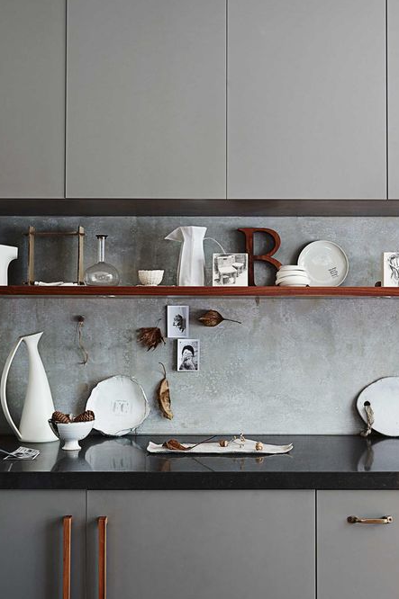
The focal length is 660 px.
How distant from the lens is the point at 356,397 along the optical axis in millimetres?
2374

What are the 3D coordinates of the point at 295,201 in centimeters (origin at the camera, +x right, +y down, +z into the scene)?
(31, -31, 208)

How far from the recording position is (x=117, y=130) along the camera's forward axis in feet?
6.67

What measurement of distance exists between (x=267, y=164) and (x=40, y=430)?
1150mm

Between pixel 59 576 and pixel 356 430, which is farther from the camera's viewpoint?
pixel 356 430

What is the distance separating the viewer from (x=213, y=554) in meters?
1.78

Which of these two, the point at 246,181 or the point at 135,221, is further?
the point at 135,221

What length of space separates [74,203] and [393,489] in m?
1.30

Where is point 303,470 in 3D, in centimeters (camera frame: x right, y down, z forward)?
(29, 47, 180)

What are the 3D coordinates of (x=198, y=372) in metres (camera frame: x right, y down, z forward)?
(0.00, 0.27, 2.38)

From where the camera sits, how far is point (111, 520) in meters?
1.78

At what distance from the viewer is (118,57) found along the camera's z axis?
204 cm

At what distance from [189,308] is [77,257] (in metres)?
0.45

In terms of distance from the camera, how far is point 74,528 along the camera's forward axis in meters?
1.78

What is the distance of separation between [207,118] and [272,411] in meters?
1.05

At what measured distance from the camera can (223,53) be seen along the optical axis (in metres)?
2.04

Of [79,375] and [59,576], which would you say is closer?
[59,576]

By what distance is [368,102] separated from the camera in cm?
204

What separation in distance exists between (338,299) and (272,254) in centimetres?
30

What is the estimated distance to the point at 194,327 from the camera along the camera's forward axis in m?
2.39

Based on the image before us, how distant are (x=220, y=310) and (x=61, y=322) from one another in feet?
1.90
